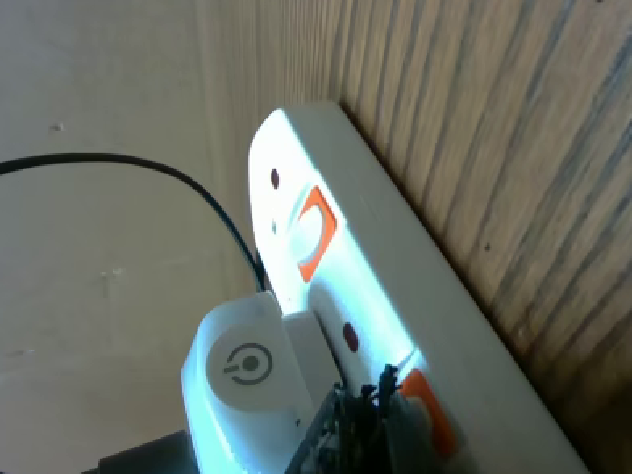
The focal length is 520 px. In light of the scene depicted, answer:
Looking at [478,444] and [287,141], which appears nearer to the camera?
[478,444]

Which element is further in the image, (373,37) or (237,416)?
(373,37)

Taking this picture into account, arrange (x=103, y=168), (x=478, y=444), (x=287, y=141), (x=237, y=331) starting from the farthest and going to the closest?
(x=103, y=168) > (x=287, y=141) > (x=237, y=331) > (x=478, y=444)

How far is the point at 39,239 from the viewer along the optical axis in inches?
20.28

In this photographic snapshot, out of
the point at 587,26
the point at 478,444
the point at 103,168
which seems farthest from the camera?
the point at 103,168

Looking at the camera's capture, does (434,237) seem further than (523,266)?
Yes

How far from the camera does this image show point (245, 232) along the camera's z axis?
1.300 ft

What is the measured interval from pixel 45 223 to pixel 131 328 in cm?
20.3

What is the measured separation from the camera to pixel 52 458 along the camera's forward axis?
32.53 inches

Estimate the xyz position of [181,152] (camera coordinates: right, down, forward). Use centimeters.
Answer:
(-12.0, -7.7, 48.9)

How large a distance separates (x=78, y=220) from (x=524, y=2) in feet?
1.651

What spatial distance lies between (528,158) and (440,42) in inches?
1.27

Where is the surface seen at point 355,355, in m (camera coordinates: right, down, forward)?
(0.009, 0.026, 0.114)

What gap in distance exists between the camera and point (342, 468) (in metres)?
0.065

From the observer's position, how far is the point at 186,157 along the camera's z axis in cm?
49.4

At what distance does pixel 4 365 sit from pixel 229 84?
0.488 metres

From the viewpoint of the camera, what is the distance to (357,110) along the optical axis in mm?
147

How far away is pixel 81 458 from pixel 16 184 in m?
0.562

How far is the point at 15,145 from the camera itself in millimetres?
436

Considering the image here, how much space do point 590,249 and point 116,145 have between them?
1.472 feet

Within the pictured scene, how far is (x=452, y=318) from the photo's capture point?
104mm

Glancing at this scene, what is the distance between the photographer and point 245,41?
0.263 metres

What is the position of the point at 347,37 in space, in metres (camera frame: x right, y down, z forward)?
(0.009, -0.055, 0.143)
